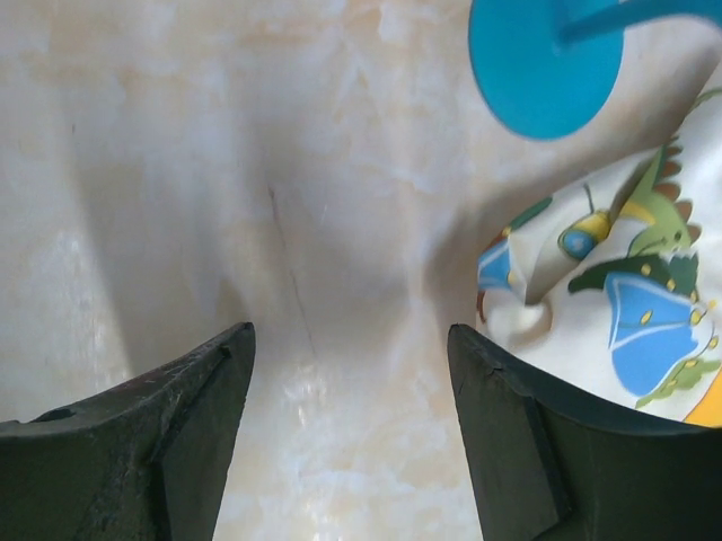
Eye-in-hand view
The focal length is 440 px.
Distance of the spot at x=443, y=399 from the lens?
~7.4 inches

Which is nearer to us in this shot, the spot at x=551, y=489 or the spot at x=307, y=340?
the spot at x=551, y=489

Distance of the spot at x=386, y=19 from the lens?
~5.8 inches

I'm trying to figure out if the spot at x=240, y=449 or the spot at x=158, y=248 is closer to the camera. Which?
the spot at x=158, y=248

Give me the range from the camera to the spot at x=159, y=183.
~5.2 inches

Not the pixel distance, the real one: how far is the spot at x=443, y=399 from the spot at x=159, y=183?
~5.4 inches

